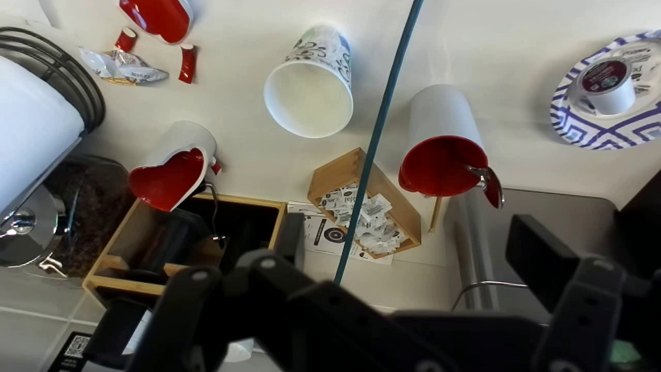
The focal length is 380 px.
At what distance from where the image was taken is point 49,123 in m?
0.48

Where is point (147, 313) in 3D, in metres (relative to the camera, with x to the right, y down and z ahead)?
(-0.277, 0.189, 0.568)

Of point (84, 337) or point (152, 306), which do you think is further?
point (84, 337)

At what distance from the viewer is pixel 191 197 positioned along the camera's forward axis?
65.8 centimetres

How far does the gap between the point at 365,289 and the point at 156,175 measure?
41.1 cm

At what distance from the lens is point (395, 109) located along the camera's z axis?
0.49m

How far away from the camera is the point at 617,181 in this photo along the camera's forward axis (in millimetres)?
525

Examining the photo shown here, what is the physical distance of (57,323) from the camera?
2.107ft

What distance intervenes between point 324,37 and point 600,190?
449 millimetres

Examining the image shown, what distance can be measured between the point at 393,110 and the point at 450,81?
0.08m

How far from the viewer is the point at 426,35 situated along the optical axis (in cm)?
41.7

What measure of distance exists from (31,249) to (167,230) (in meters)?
0.18

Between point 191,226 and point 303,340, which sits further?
point 191,226

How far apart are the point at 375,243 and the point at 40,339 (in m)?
0.57

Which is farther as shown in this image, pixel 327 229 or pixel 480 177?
pixel 327 229

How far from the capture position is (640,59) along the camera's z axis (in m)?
0.40

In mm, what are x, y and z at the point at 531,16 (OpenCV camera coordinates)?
(202, -174, 386)

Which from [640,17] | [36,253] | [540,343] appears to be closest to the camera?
[540,343]

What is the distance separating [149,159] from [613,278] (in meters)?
0.51

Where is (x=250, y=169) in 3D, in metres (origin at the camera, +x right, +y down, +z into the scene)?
(-0.133, -0.028, 0.614)

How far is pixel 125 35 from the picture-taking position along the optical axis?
0.46 meters

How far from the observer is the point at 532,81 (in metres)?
0.44

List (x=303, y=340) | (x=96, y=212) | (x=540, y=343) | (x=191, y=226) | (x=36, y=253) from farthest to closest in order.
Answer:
(x=191, y=226) > (x=96, y=212) > (x=36, y=253) > (x=303, y=340) > (x=540, y=343)
